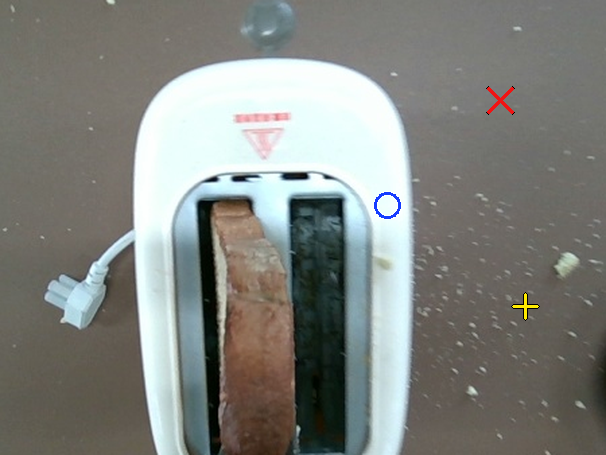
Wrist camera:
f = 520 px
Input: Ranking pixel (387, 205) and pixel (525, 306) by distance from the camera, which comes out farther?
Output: Pixel (525, 306)
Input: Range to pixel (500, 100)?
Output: 38.7 centimetres
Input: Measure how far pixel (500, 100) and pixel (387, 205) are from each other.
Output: 20.4 centimetres
